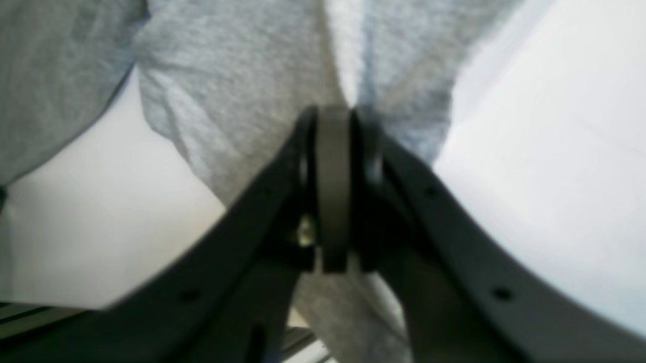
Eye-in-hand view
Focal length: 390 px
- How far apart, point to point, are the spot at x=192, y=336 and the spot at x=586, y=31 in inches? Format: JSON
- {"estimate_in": 4.4}
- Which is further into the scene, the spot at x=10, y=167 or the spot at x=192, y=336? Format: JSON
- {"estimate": "spot at x=10, y=167"}
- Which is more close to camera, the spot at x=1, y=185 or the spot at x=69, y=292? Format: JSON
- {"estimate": "spot at x=69, y=292"}
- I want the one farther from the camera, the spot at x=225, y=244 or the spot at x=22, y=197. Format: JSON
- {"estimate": "spot at x=22, y=197"}
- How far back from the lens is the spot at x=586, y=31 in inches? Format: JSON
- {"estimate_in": 3.7}
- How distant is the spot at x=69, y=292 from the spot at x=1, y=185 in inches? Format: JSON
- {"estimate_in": 6.6}
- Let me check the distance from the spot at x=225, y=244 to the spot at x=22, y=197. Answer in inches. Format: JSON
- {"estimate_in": 16.1}
